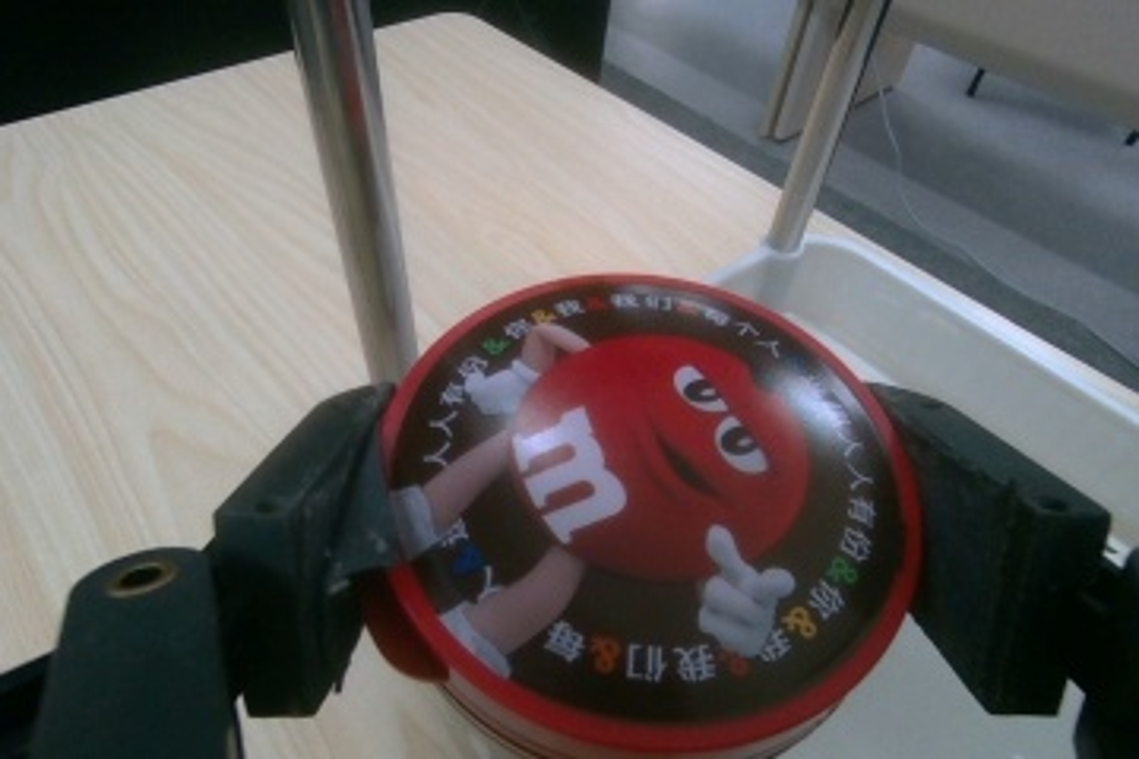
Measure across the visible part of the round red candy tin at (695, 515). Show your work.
Actual size ≈ 6.1 cm
Opposite edges: (393, 515), (915, 515)
Size in the image = 915 − 393 = 522 px
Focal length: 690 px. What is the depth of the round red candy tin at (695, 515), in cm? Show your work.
Depth = focal length × actual size / size in the image = 690 × 6.1 / 522 = 8.1 cm
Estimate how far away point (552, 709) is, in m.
0.065
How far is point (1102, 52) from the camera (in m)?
1.291
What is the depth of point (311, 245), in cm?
35.5
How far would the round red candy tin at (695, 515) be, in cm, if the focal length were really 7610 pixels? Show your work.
Depth = focal length × actual size / size in the image = 7610 × 6.1 / 522 = 88.9 cm
